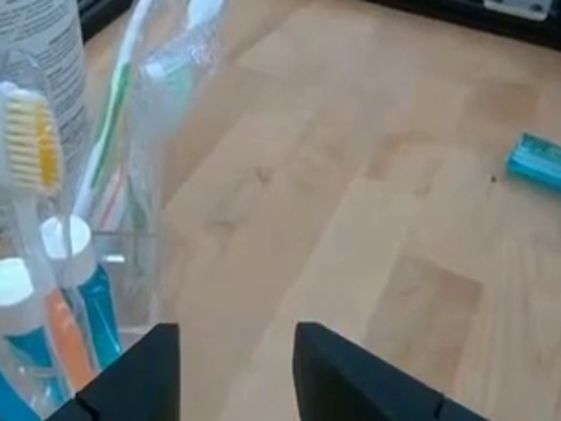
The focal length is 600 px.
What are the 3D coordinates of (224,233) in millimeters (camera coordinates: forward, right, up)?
(362, -35, -14)

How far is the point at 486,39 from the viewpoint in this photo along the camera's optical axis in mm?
548

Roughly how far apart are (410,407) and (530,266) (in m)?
0.322

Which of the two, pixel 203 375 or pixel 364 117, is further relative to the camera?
pixel 364 117

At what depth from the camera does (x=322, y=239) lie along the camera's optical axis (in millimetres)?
367

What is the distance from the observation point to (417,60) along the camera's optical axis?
516 mm

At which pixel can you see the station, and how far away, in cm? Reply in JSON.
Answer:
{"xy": [45, 300], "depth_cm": 16.2}

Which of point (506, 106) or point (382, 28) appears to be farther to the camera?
point (382, 28)

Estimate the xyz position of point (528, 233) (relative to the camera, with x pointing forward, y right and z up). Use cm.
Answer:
(39.0, 14.7, -1.5)

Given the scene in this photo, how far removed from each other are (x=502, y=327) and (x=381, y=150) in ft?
0.482

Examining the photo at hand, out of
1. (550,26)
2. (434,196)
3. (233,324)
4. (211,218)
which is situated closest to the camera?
(233,324)

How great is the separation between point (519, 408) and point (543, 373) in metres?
0.027

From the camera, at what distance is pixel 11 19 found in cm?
25.0

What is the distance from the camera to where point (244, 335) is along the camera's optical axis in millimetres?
313

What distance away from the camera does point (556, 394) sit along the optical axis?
0.313 metres

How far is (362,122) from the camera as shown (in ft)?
1.477

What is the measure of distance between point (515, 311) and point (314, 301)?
108mm

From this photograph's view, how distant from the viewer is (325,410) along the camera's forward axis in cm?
8.9
